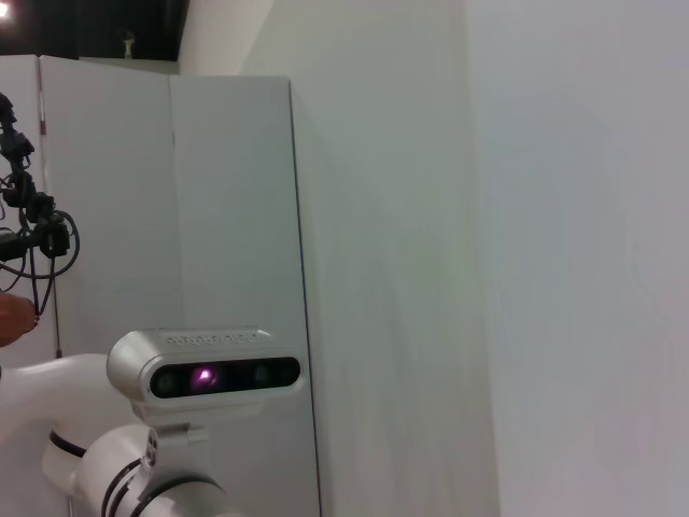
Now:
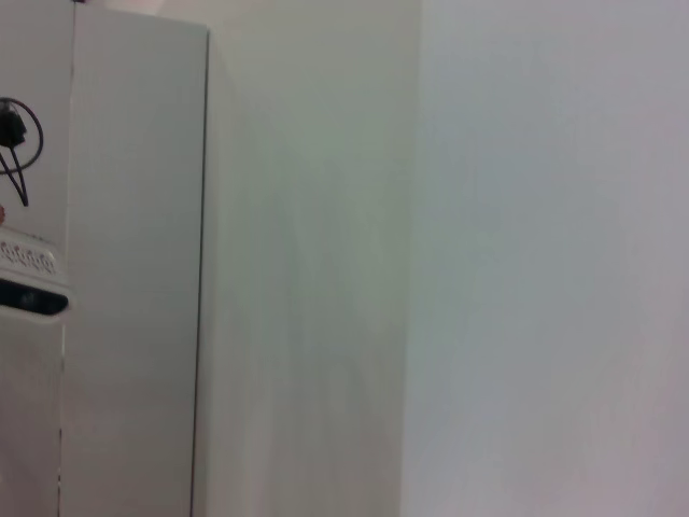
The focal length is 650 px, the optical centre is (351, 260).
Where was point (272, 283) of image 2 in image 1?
[371, 319]
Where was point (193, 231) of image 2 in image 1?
[297, 271]
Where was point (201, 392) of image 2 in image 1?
[319, 421]
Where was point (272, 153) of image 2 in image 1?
[359, 198]
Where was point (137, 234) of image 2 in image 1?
[248, 280]
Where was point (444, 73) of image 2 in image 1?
[499, 130]
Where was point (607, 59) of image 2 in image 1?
[640, 120]
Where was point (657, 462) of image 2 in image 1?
out of view
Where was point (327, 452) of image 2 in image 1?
[436, 481]
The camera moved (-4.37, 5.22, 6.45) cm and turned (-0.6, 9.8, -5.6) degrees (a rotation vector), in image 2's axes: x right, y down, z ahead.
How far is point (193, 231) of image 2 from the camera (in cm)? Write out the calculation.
Match in image 1: (297, 271)
Lens distortion: small
Corrected for the turn = (297, 271) rotated by (0.6, -9.8, 5.6) degrees = (182, 253)
Shift in y = 253 - 231 = 22 px
Pixels from centre = 253 - 260 = -7 px
Depth = (focal length · move down - pixels from centre · move ahead) / shift = (650 · 5.22 - (-7) · 6.45) / 22 = (3393 - (-45.15)) / 22 = 3438.15 / 22 = 156.3 cm
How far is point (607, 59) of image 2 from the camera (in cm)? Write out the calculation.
Match in image 1: (640, 120)
Lens distortion: small
Corrected for the turn = (640, 120) rotated by (0.6, -9.8, 5.6) degrees = (527, 143)
Shift in y = 143 - 59 = 84 px
Pixels from centre = 143 - 260 = -117 px
Depth = (focal length · move down - pixels from centre · move ahead) / shift = (650 · 5.22 - (-117) · 6.45) / 84 = (3393 - (-754.65)) / 84 = 4147.65 / 84 = 49.4 cm
